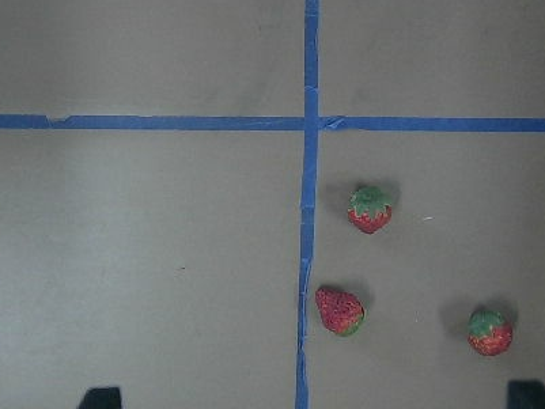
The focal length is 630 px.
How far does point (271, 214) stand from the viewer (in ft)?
1.524

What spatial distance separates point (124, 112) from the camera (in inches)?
17.57

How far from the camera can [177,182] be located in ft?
1.500

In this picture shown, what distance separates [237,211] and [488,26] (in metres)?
0.223

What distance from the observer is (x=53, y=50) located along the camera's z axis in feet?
1.432

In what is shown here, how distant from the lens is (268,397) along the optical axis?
49.1 cm

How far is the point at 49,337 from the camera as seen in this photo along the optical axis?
47.4cm

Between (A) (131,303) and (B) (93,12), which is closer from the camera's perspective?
(B) (93,12)

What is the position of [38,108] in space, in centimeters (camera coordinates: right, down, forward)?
(-16.6, -6.9, 44.3)

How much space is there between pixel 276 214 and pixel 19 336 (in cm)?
21.2

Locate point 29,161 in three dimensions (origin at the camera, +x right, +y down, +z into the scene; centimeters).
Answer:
(-17.5, -3.1, 45.0)

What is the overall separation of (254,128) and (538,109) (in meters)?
0.206

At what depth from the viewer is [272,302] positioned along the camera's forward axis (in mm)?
477

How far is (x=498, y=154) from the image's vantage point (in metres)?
0.462

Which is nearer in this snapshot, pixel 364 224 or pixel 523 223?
pixel 364 224

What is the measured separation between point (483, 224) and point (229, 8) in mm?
244

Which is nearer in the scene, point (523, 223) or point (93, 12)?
point (93, 12)

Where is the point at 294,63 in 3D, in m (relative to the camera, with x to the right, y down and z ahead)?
(0.015, -0.101, 0.444)

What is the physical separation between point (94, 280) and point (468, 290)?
0.917 ft

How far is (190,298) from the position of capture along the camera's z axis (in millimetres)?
474
